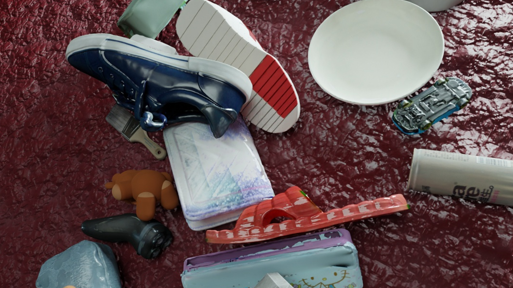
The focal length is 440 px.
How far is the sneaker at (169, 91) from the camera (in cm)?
61.9
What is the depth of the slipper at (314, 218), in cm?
55.0
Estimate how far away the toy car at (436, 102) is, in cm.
58.3
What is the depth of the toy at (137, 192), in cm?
64.8
